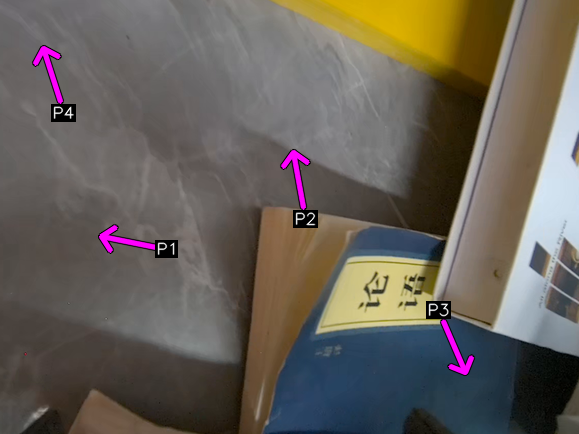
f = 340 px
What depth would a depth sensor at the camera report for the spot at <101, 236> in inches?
roughly 4.5 in
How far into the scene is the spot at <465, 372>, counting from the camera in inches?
roughly 7.6 in
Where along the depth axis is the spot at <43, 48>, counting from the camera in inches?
roughly 4.0 in
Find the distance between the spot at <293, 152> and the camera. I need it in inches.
roughly 6.3 in
